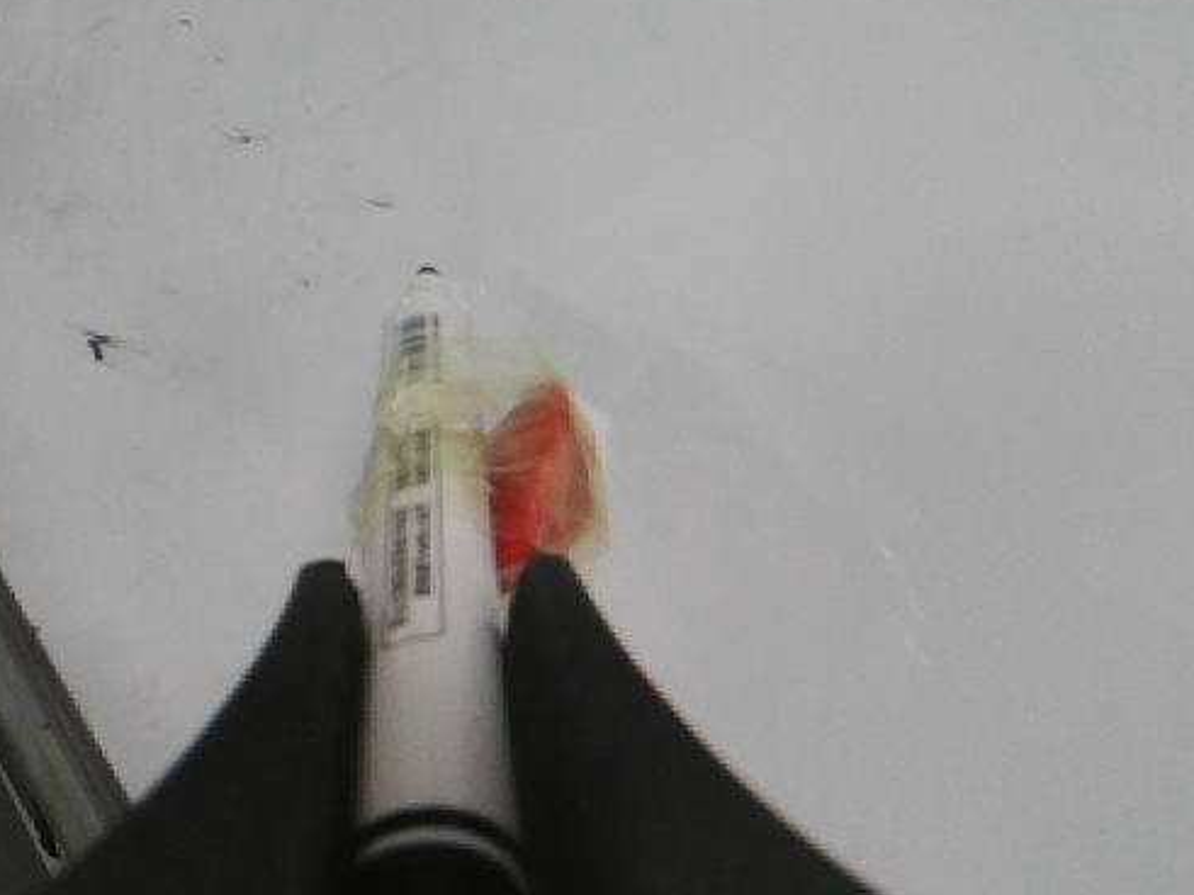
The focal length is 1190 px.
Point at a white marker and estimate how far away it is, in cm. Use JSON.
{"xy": [434, 813], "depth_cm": 8.8}
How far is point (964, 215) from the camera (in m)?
0.218
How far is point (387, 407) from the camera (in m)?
0.131
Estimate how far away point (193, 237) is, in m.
0.324
